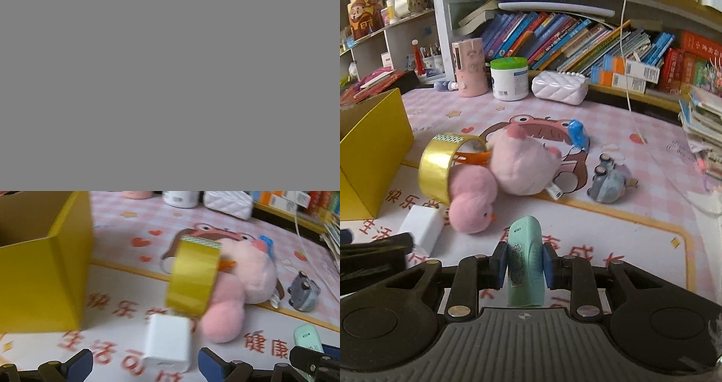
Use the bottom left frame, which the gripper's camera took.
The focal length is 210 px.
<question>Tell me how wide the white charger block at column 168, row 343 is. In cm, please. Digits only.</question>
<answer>4.5</answer>
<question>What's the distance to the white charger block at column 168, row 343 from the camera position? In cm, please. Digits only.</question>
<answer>19.2</answer>
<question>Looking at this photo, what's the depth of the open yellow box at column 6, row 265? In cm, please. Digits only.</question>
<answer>14.3</answer>
